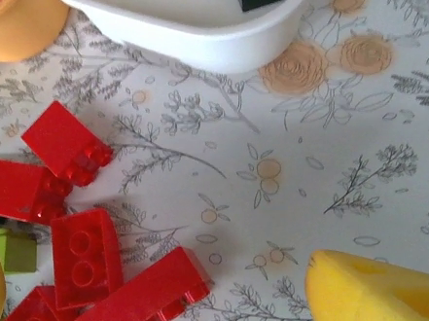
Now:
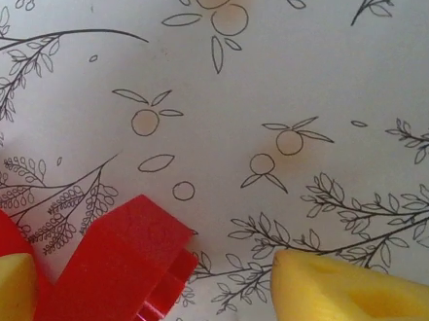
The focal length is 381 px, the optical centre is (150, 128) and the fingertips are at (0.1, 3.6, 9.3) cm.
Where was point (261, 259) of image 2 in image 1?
[242, 309]
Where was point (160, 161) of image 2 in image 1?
[209, 239]
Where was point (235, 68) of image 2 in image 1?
[263, 209]
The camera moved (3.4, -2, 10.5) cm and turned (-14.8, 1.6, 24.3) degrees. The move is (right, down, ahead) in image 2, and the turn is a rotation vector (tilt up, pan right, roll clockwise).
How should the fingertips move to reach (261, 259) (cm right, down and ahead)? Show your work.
Match in image 1: (242, 309)
Lens distortion: small
With the camera's turn undone = (242, 309) rotated by (14.8, -1.6, -24.3) degrees = (267, 155)
Shift in y = 155 − 259 = -104 px
Pixels from centre = 155 − 128 = 27 px
Depth = (focal length × move down − pixels from centre × move ahead) / shift = (381 × (-2) − 27 × 10.5) / (-104) = (-762 − 283.5) / (-104) = -1045.5 / (-104) = 10.1 cm
Right of the camera = (x − centre x) × depth / focal length = (261 − 150) × 10.1 / 381 = 2.9 cm
Down from the camera = (y − centre y) × depth / focal length = (259 − 128) × 10.1 / 381 = 3.5 cm
From the fingertips = (right, down, depth) − fingertips = (2.9, 3.5, 10.1) − (0.1, 3.6, 9.3) = (2.8, -0.1, 0.8) cm
Between the fingers? maybe
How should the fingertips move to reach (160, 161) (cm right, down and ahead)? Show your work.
Match in image 1: (209, 239)
Lens distortion: small
With the camera's turn undone = (209, 239) rotated by (14.8, -1.6, -24.3) degrees = (215, 110)
Shift in x = 215 − 160 = 55 px
Pixels from centre = 215 − 150 = 65 px
Depth = (focal length × move right − pixels from centre × move ahead) / shift = (381 × 3.4 − 65 × 10.5) / 55 = (1295.4 − 682.5) / 55 = 612.9 / 55 = 11.1 cm
Right of the camera = (x − centre x) × depth / focal length = (160 − 150) × 11.1 / 381 = 0.3 cm
Down from the camera = (y − centre y) × depth / focal length = (161 − 128) × 11.1 / 381 = 1.0 cm
From the fingertips = (right, down, depth) − fingertips = (0.3, 1.0, 11.1) − (0.1, 3.6, 9.3) = (0.2, -2.6, 1.8) cm
Between the fingers? no
